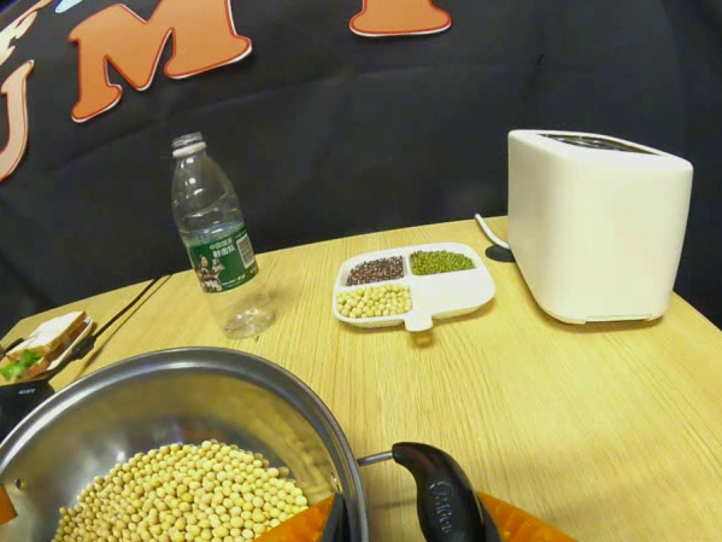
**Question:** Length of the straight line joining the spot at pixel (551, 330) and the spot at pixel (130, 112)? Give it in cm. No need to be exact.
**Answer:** It's about 71 cm.

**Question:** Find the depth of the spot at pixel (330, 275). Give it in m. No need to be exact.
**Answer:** About 0.45 m from the camera.

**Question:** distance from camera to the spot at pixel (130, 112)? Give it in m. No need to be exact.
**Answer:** It's about 0.53 m away.

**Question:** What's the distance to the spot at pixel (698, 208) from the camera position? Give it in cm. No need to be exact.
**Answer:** 54 cm or so.

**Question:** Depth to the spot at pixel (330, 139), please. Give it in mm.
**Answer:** I'd say 582 mm.

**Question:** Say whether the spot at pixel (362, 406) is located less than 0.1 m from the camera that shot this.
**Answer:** nope

